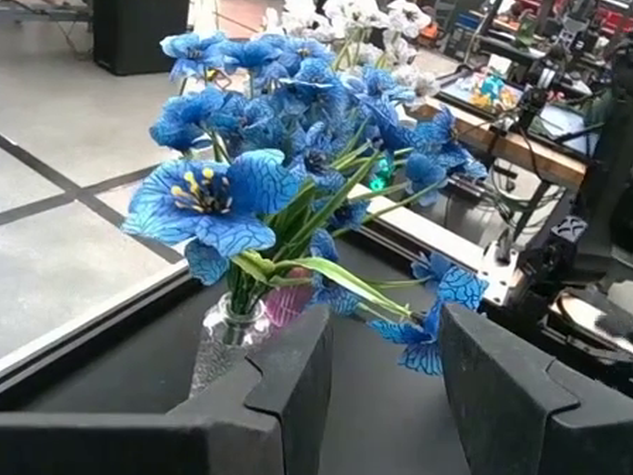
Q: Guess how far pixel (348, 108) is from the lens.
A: Pixel (348, 108) sits about 25.4 centimeters away.
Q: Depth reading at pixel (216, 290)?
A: About 56.2 centimeters.
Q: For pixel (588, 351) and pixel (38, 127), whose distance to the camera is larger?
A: Pixel (38, 127) is the farther one.
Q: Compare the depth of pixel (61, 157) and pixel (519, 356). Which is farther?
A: Pixel (61, 157) is the more distant one.
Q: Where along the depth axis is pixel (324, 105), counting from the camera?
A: About 25.4 centimeters from the camera.
